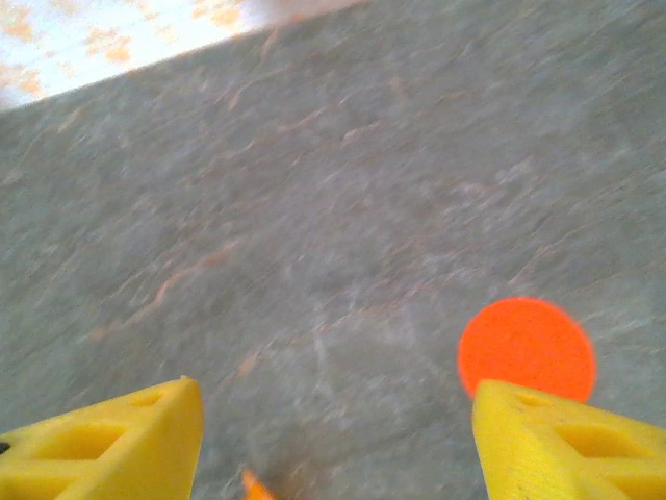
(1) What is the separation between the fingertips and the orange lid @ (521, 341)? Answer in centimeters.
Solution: 10.3 cm
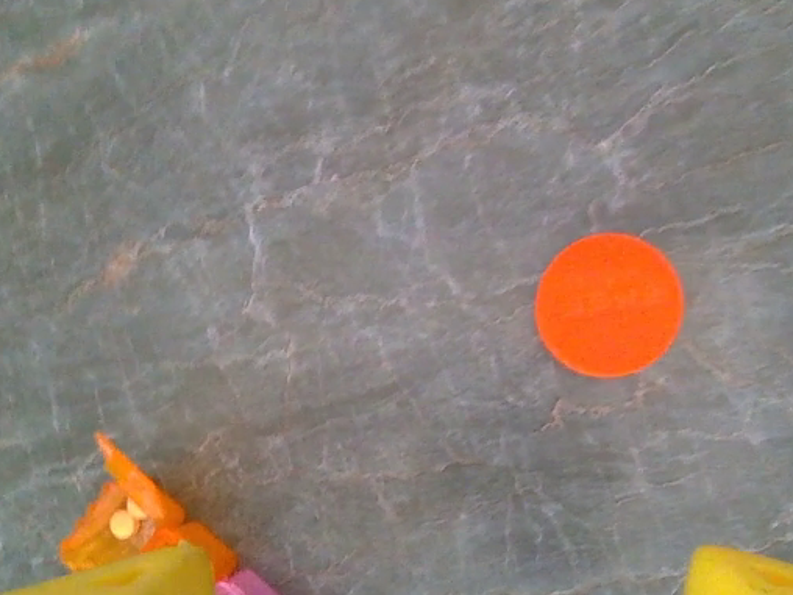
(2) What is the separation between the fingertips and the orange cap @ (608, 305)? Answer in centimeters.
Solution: 14.6 cm
